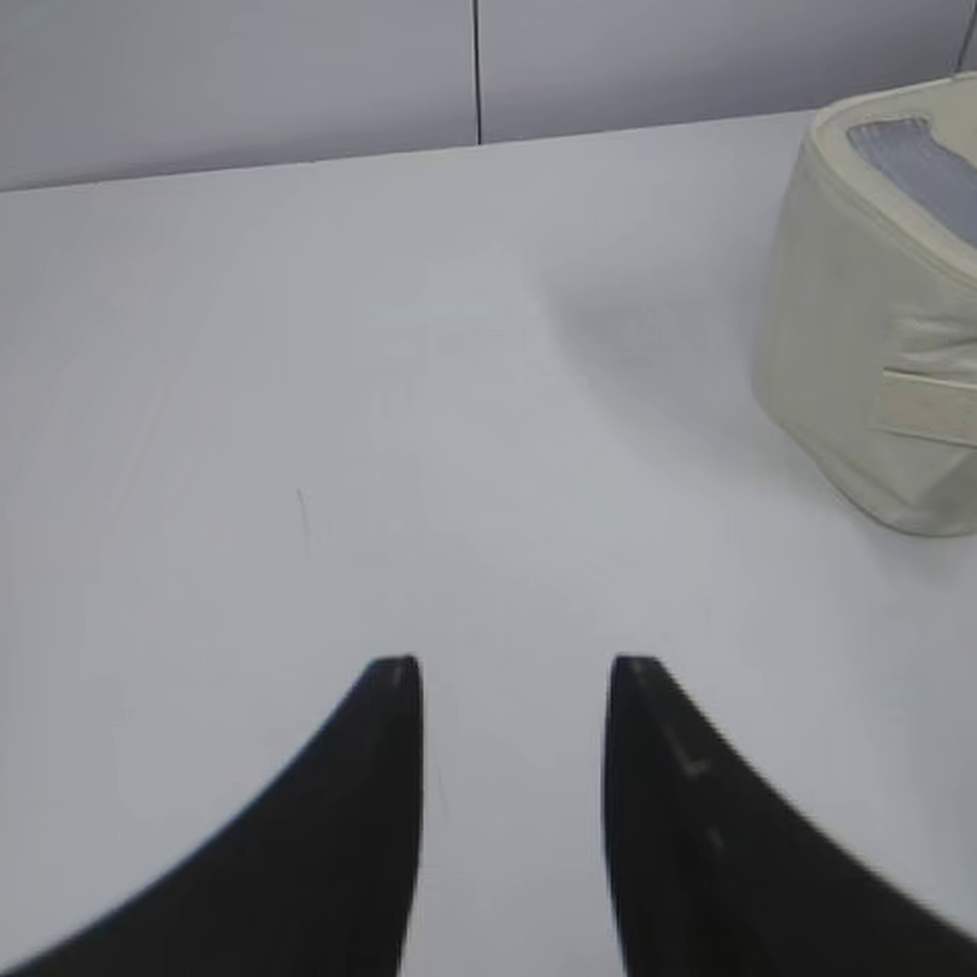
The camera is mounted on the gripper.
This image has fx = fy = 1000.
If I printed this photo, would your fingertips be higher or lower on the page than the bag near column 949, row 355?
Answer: The fingertips are lower in the photo.
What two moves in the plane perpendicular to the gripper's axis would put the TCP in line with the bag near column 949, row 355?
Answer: It's 17.5 cm right and 3.2 cm down.
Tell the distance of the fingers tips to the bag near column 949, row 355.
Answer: Close to 33.2 cm.
